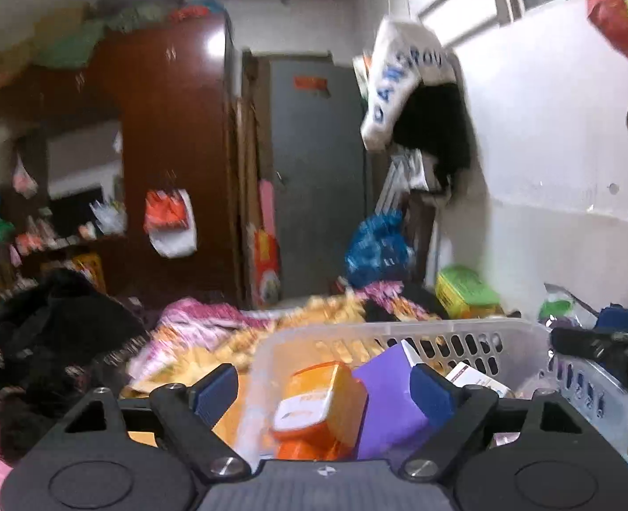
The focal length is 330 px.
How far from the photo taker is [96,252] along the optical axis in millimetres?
2137

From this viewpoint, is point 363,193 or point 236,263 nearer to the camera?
point 236,263

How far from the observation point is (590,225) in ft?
2.18

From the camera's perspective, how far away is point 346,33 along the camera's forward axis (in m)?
2.52

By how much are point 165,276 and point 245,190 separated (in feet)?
2.94

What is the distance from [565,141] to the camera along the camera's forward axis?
72.2 cm

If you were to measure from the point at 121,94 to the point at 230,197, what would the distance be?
1.21 meters

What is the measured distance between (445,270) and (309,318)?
0.58m

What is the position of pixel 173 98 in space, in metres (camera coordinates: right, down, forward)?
(-0.986, -1.134, 2.001)

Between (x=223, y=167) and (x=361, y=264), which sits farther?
(x=223, y=167)

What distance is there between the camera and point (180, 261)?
7.386ft

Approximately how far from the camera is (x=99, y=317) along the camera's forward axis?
1.02m

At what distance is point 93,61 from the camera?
178.6cm

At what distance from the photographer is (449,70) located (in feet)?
3.95

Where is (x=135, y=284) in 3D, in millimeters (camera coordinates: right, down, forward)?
(-1348, 187, 2222)

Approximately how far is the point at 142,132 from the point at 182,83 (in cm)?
44.2

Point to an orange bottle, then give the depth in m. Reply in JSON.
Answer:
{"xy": [319, 405], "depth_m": 0.179}
